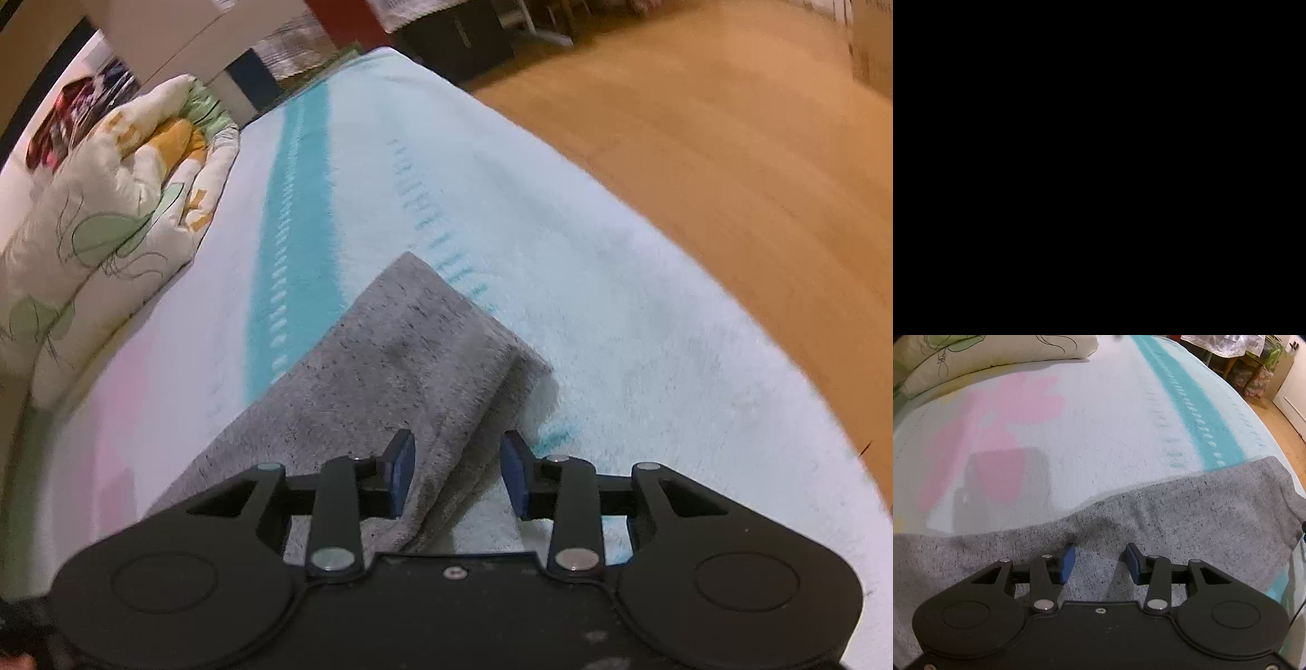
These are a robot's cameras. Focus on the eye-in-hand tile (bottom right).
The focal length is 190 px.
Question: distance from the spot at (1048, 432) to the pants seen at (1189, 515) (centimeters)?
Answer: 20.2 cm

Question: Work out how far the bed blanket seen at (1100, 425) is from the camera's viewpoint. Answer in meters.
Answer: 0.251 m

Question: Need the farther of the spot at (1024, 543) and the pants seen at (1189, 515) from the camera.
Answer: the pants seen at (1189, 515)

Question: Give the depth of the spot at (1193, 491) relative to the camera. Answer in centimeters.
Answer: 19.6 cm

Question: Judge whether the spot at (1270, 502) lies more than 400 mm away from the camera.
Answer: nope

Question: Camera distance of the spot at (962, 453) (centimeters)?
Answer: 21.4 cm

